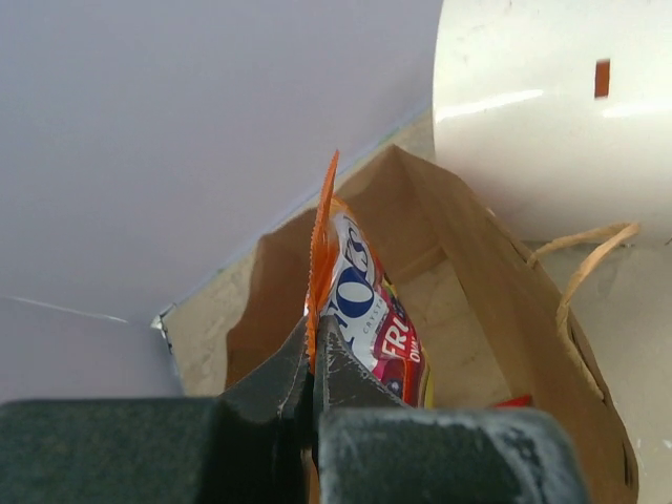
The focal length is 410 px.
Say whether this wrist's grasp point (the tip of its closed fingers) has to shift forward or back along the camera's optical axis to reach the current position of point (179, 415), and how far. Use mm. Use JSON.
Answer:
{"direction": "back", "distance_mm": 116}

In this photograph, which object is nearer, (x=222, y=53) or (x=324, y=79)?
(x=222, y=53)

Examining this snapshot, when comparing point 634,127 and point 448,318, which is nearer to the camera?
point 634,127

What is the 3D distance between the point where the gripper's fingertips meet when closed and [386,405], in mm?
117

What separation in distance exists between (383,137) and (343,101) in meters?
0.094

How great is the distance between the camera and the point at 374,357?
0.158m

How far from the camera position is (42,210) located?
17.93 inches

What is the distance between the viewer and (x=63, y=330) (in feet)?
1.818

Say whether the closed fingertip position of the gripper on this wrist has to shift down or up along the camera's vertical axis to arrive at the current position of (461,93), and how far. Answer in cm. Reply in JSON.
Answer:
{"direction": "up", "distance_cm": 14.1}

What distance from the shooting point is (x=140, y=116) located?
1.405 ft

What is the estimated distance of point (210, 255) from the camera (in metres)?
0.641

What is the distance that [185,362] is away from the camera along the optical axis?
25.03 inches

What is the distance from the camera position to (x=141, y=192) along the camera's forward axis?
0.498 metres

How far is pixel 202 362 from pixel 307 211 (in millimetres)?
429

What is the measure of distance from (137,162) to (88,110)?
7.5 cm

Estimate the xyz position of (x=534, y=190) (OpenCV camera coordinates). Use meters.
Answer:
(0.144, -0.048, 0.301)

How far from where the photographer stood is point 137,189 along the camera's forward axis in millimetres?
493

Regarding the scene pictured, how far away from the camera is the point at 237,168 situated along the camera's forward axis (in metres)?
0.539

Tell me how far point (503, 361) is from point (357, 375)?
0.393 m

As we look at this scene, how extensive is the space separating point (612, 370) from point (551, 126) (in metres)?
0.269

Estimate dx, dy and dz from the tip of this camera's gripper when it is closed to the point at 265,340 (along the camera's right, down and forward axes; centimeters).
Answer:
(-5.0, 4.0, 16.2)

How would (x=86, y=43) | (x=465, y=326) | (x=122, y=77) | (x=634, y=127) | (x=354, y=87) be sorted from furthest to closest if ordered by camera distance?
(x=354, y=87) → (x=465, y=326) → (x=122, y=77) → (x=86, y=43) → (x=634, y=127)

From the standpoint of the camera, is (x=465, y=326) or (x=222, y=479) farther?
(x=465, y=326)

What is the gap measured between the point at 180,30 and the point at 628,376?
21.48 inches

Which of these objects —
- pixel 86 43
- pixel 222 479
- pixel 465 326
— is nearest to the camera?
pixel 222 479

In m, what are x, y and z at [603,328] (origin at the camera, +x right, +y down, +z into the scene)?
(0.268, 0.074, 0.414)

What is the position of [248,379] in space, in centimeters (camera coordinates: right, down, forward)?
(-2.0, 2.7, 8.8)
